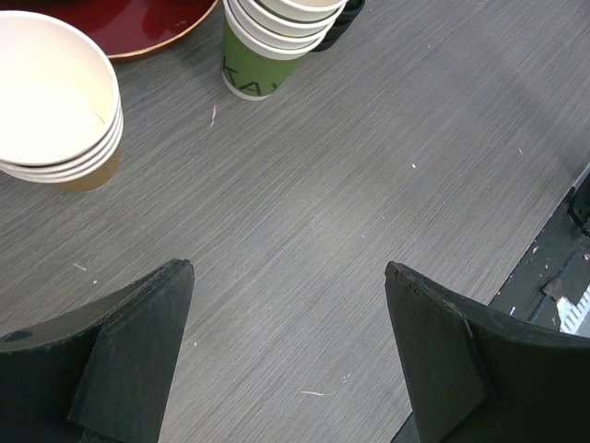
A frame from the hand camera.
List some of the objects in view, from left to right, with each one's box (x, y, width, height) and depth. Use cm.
- dark red plate: [0, 0, 218, 61]; 34.5 cm
- stacked brown paper cup: [0, 11, 124, 181]; 26.2 cm
- stacked green paper cup: [223, 0, 124, 101]; 26.5 cm
- black plastic object: [313, 0, 52, 52]; 39.1 cm

